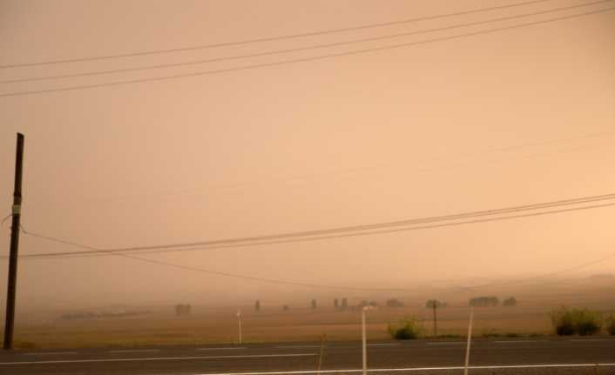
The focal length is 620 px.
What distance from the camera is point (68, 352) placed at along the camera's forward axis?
2169 centimetres

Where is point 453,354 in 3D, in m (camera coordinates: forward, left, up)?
(17.67, -4.18, -4.79)

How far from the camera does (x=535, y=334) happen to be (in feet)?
82.7

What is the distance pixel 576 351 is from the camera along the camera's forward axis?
59.9ft

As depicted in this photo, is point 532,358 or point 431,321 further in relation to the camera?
point 431,321

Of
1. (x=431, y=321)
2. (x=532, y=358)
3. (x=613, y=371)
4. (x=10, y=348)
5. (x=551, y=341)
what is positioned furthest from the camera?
(x=431, y=321)

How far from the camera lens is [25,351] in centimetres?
2347

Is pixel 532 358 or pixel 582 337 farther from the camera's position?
pixel 582 337

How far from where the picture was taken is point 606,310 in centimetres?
3253

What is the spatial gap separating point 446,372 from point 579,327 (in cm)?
1451

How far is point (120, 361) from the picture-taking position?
18203 mm

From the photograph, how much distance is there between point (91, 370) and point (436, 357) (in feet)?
31.1

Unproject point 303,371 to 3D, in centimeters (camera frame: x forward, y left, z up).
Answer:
(1506, 10, -449)

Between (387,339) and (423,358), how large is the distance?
7.04 metres

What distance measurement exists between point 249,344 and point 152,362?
19.0ft

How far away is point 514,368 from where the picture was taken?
1444 cm

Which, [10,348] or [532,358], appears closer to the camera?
[532,358]

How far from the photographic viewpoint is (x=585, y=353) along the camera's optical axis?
17578mm

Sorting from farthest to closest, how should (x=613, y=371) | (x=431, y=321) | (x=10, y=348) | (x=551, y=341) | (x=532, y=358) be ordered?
(x=431, y=321) → (x=10, y=348) → (x=551, y=341) → (x=532, y=358) → (x=613, y=371)

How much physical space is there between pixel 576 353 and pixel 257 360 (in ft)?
29.8

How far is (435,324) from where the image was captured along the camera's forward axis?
89.9ft

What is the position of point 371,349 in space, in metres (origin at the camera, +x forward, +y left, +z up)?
(19.75, -2.05, -5.19)

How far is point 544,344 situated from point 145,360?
1271 centimetres
